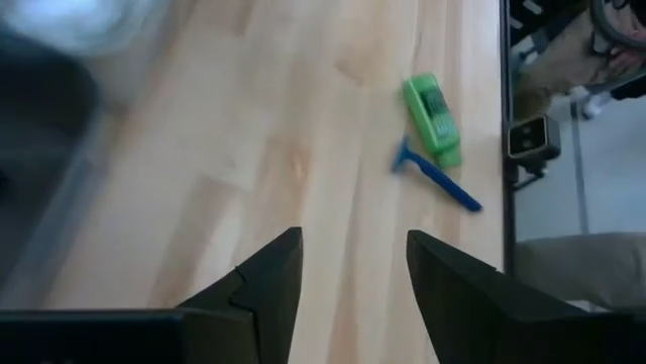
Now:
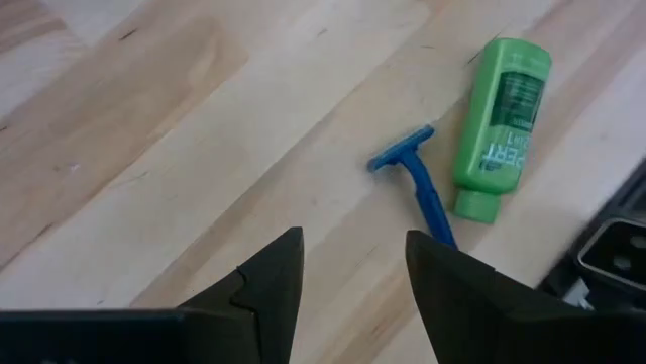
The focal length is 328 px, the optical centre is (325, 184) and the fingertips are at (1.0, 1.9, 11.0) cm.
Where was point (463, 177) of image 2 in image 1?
[435, 148]
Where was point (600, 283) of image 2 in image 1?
[527, 161]
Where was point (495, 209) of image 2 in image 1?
[458, 155]
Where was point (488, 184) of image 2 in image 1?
[447, 145]
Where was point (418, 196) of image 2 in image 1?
[423, 170]
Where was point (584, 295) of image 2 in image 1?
[525, 170]
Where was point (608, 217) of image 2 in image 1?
[507, 128]
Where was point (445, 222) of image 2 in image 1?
[442, 175]
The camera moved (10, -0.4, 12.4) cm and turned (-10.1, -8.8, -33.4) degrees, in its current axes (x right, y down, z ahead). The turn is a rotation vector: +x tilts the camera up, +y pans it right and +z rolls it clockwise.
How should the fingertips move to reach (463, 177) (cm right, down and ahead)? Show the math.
Match in image 1: (435, 148)
Lens distortion: small
Corrected for the turn = (435, 148) rotated by (10.1, 8.8, 33.4) degrees = (513, 175)
Parallax in x = 513 − 463 = 50 px
Pixels from centre = 513 − 325 = 188 px
Depth = (focal length × move right − pixels from centre × move ahead) ÷ parallax = (328 × 10 − 188 × 12.4) ÷ 50 = (3280 − 2331.2) ÷ 50 = 948.8 ÷ 50 = 19.0 cm
Right of the camera = (x − centre x) × depth ÷ focal length = (463 − 325) × 19.0 ÷ 328 = 8.0 cm
Down from the camera = (y − centre y) × depth ÷ focal length = (177 − 184) × 19.0 ÷ 328 = -0.4 cm
Offset = (right, down, depth) − fingertips = (8.0, -0.4, 19.0) − (1.0, 1.9, 11.0) = (7.0, -2.3, 8.0) cm
Would closing now pinch that exact spot? no
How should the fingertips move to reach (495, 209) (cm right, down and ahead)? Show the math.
Match in image 1: (458, 155)
Lens distortion: small, but there's too little parallax to triangulate reliably
Depth ≈ 18.4 cm
Right of the camera = (x − centre x) × depth ÷ focal length = (495 − 325) × 18.4 ÷ 328 = 9.5 cm
Down from the camera = (y − centre y) × depth ÷ focal length = (209 − 184) × 18.4 ÷ 328 = 1.4 cm
Offset = (right, down, depth) − fingertips = (9.5, 1.4, 18.4) − (1.0, 1.9, 11.0) = (8.5, -0.5, 7.4) cm
Would closing now pinch that exact spot? no
